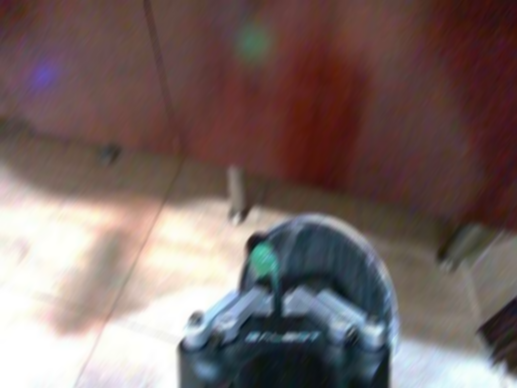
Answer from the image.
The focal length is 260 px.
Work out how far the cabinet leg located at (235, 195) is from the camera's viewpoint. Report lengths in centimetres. 73.6 cm
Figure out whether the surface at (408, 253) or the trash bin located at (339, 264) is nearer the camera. The trash bin located at (339, 264)
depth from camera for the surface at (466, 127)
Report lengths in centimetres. 46.0 cm
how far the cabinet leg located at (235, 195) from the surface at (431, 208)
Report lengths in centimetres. 47.3 cm
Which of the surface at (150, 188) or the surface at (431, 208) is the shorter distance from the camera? The surface at (431, 208)
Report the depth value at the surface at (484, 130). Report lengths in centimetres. 45.7 cm
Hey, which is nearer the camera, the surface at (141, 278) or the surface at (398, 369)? The surface at (398, 369)
